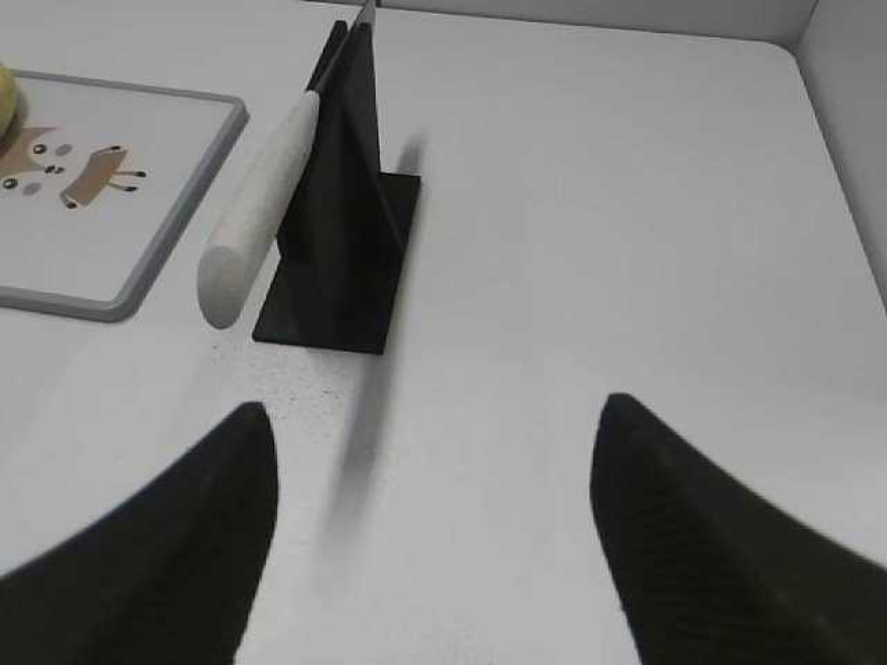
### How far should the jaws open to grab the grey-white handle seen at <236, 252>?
0.8 inches

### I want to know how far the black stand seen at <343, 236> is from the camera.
15.4 inches

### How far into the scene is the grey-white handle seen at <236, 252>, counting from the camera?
9.8 inches

